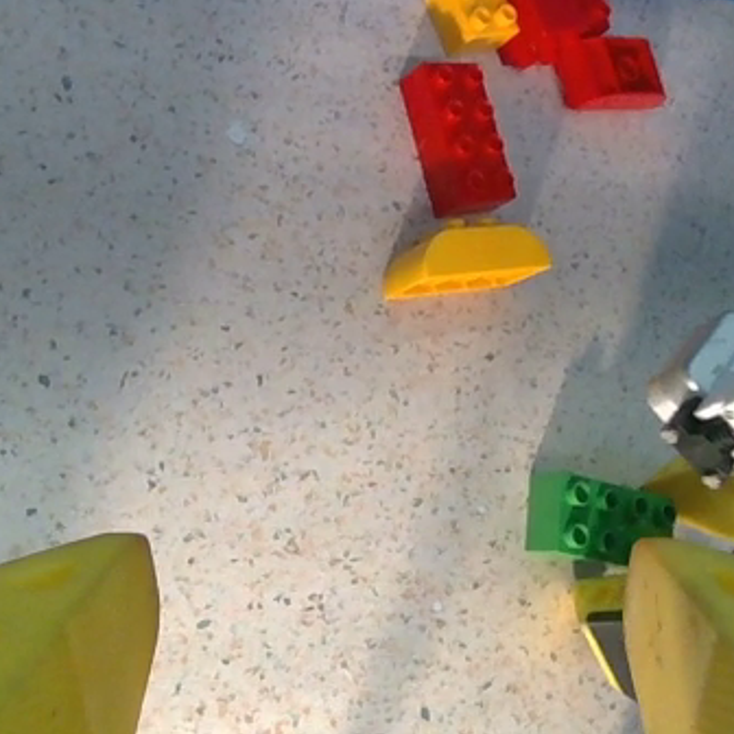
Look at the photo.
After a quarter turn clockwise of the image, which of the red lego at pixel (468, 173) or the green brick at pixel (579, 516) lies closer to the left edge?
the green brick
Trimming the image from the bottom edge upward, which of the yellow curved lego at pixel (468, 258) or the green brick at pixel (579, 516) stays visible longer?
the yellow curved lego
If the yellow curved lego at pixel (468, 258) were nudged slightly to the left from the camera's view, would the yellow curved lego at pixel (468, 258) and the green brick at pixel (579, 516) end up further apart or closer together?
further apart
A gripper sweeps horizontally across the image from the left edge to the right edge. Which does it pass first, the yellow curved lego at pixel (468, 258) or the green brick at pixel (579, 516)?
the yellow curved lego
